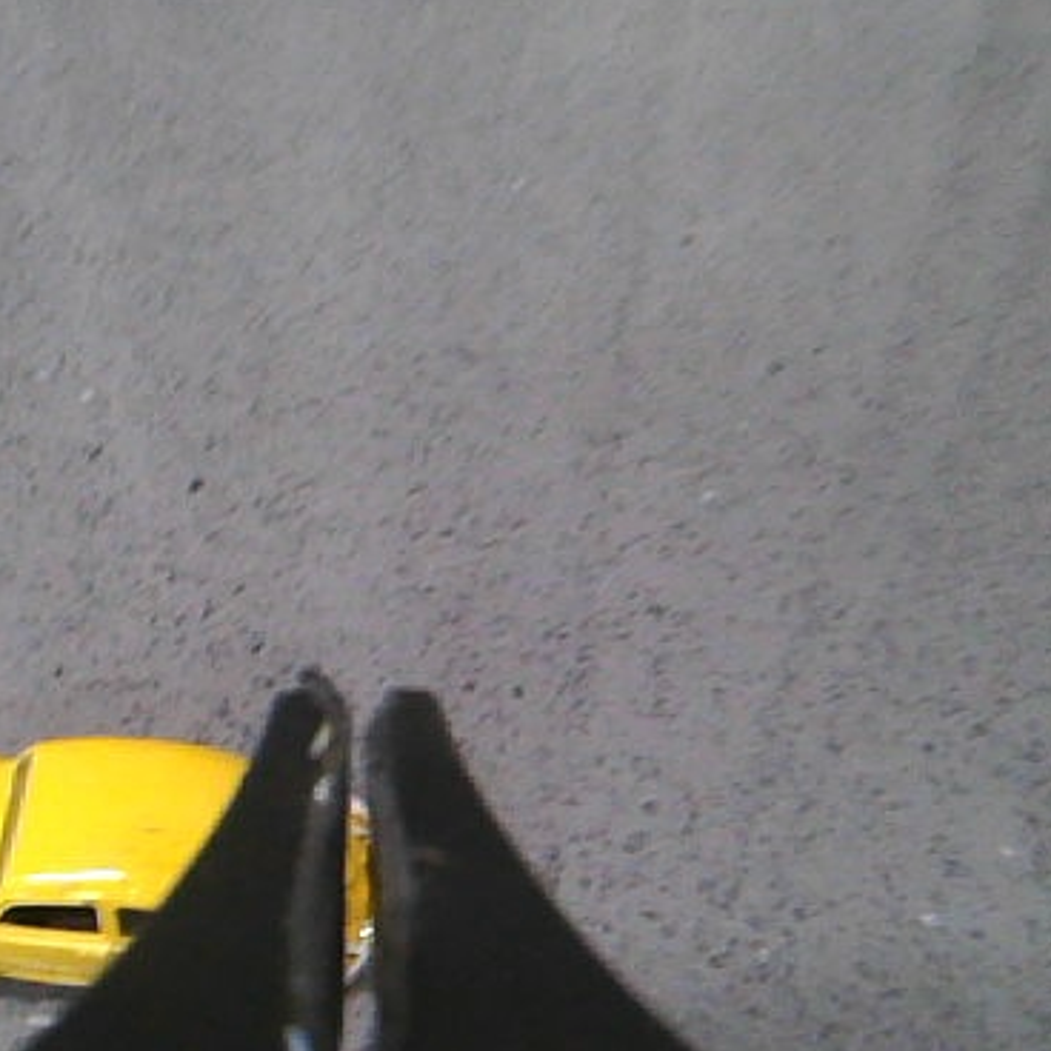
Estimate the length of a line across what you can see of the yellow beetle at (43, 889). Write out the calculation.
Actual size ≈ 4.5 cm
Opposite edges: (34, 744), (49, 980)
Size in the image = √((49 − 34)² + (980 − 744)²) = 236 px
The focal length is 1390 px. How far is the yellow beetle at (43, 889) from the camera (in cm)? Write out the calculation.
Depth = focal length × actual size / size in the image = 1390 × 4.5 / 236 = 26.5 cm
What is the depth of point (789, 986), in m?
0.280
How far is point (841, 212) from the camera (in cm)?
45.1
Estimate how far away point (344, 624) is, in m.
0.346
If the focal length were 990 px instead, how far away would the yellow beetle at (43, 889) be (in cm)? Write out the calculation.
Depth = focal length × actual size / size in the image = 990 × 4.5 / 236 = 18.9 cm
